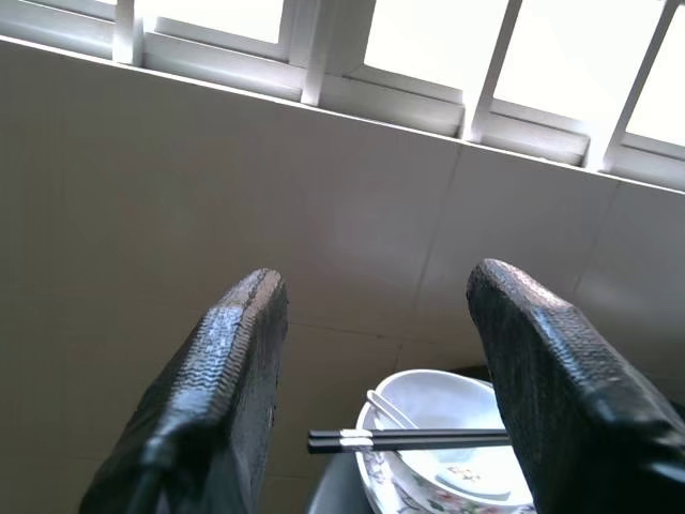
For this image, is pixel <241, 168> less than 20 cm away from the camera? Yes or no? no
Which has the larger distance to the camera, pixel <285, 318> or the white dish seen at <439, 451>? Reply in plain English. Seen from the camera, of pixel <285, 318> and the white dish seen at <439, 451> the further one is the white dish seen at <439, 451>.
Please report the distance between the lens and pixel <225, 123>. Reply in plain English. The photo places pixel <225, 123> at a depth of 41 cm.
Tell me the distance between the camera and pixel <153, 40>. Reply in plain English. Pixel <153, 40> has a depth from the camera of 44 cm.
Would you say pixel <2, 76> or pixel <353, 24> is farther from the camera? Reply in plain English. When pixel <2, 76> and pixel <353, 24> are compared by camera distance, the farther is pixel <353, 24>.
